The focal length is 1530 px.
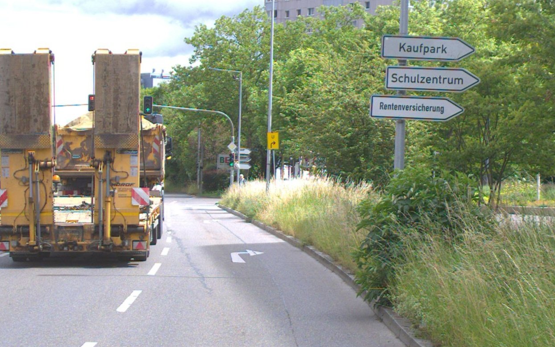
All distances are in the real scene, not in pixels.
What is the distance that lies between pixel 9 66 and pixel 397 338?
1117 cm

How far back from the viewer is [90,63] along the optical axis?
2384 centimetres

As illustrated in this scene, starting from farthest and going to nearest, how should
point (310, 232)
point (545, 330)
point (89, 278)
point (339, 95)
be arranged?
1. point (339, 95)
2. point (310, 232)
3. point (89, 278)
4. point (545, 330)

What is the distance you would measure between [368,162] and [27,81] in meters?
33.9

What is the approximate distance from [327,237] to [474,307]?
1881 cm

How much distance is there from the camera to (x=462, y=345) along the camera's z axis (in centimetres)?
1155

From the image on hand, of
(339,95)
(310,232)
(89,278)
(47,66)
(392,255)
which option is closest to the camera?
(392,255)

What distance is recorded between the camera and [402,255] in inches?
636

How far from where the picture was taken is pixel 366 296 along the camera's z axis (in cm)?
1945

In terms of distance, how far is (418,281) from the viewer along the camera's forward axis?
14326 mm

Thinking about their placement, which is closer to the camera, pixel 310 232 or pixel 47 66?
pixel 47 66

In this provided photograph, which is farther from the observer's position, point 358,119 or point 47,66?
point 358,119

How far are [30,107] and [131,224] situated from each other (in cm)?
241

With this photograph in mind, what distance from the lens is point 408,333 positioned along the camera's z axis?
1465 centimetres

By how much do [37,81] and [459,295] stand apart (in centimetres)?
1347

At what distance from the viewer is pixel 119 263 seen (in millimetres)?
25557

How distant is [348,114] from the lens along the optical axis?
58261 mm

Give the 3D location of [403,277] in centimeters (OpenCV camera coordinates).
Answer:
(132, 107, 1598)

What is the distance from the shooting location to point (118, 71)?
24086 mm

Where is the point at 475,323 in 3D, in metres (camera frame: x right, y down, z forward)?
(1.41, 1.06, 10.92)

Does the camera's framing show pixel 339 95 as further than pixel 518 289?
Yes

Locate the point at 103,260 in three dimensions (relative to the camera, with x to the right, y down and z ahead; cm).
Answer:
(-305, 151, 2683)

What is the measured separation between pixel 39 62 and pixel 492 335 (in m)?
15.0
